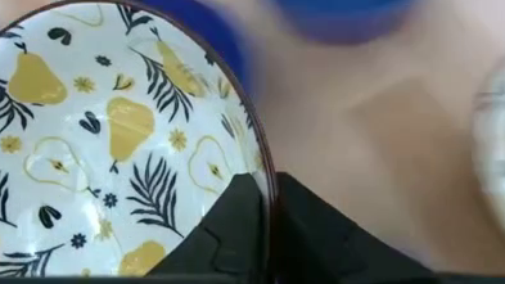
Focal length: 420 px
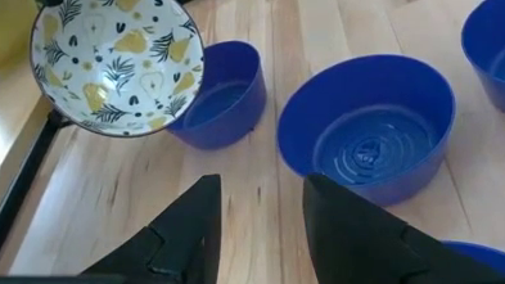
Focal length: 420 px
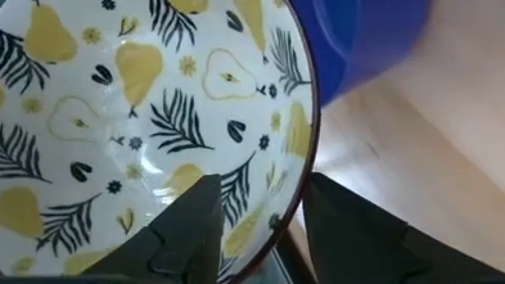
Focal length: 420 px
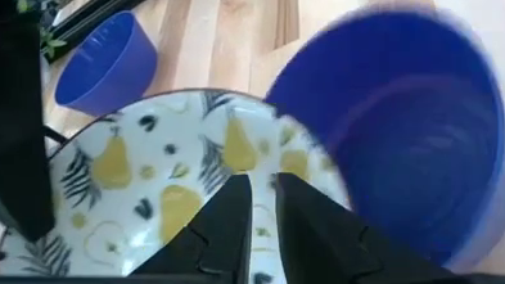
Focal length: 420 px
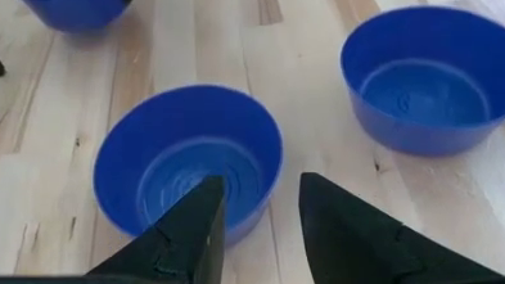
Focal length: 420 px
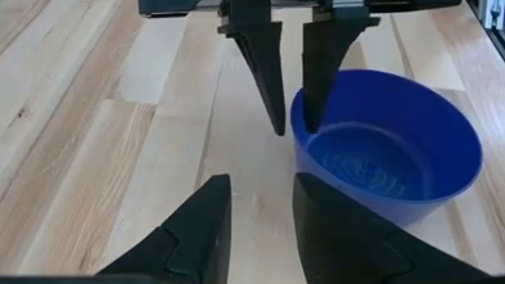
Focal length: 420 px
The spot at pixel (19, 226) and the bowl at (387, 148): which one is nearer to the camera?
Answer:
The spot at pixel (19, 226)
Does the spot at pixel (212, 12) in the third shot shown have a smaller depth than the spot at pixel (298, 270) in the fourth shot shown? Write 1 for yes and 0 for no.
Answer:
0
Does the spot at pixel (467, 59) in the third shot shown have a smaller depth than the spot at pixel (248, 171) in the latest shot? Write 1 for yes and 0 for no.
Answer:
1
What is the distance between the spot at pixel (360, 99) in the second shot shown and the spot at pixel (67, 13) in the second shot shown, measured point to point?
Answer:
24.2 cm
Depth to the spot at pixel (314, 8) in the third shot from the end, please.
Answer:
33.0 cm
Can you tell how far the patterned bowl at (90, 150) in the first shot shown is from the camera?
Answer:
14.5 cm
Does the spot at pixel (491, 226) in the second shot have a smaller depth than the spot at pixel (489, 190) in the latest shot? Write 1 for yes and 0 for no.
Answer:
1
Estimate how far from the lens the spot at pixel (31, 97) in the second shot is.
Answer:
31.8 cm
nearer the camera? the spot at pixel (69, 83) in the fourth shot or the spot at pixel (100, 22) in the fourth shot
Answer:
The spot at pixel (69, 83) in the fourth shot
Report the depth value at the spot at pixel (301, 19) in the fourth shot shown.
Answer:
33.2 cm
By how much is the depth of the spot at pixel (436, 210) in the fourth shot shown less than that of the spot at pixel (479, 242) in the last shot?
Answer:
8.7 cm
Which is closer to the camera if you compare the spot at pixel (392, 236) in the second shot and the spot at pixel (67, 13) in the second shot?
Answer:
The spot at pixel (392, 236) in the second shot
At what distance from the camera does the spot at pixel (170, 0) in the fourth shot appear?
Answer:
51.4 cm
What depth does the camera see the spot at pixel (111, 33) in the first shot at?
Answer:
12.4 cm
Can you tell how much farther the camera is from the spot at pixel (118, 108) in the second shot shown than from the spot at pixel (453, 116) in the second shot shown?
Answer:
5.5 cm
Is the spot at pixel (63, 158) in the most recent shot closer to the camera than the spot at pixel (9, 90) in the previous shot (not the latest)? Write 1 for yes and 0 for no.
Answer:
1
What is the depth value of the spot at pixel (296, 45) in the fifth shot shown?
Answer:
39.2 cm
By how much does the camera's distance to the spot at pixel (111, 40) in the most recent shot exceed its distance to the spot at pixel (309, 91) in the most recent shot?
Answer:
15.1 cm
